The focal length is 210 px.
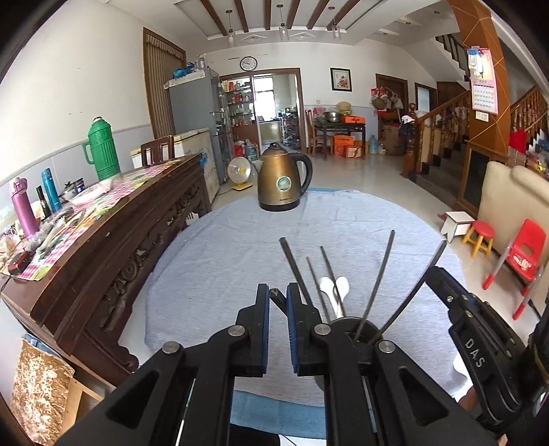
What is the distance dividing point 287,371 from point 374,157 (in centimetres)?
460.2

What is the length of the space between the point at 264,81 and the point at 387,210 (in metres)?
4.572

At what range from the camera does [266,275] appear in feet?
1.542

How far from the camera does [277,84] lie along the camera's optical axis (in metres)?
3.802

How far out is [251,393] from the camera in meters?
0.247

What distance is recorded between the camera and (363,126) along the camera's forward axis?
11.427ft

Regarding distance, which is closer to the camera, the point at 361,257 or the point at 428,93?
the point at 361,257

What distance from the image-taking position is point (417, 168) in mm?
2582

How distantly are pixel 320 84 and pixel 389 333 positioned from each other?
490.0cm

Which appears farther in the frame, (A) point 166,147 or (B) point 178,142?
(B) point 178,142

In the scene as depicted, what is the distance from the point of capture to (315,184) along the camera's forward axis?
8.786 ft

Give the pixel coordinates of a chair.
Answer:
(525, 250)

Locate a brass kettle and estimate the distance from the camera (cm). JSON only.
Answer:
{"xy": [281, 181], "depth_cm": 68.7}

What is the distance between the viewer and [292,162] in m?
0.699

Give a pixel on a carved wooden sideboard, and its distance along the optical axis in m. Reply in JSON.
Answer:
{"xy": [113, 268], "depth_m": 0.365}

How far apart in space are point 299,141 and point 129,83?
3883 mm

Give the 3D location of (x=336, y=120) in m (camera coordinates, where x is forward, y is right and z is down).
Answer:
(3.442, 1.175, -2.186)

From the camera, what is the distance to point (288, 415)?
211mm

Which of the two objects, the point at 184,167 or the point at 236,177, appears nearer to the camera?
the point at 184,167

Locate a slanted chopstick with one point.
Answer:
[276, 295]

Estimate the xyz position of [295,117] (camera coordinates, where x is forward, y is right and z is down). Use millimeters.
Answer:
(4286, 487, -2713)
